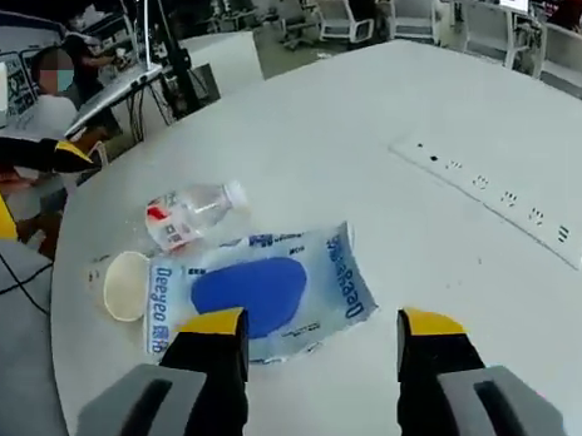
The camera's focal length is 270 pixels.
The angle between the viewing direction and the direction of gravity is 43 deg.
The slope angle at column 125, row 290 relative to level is 84 deg.
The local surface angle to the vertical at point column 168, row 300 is 52 deg.
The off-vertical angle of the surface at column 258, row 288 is 89 deg.
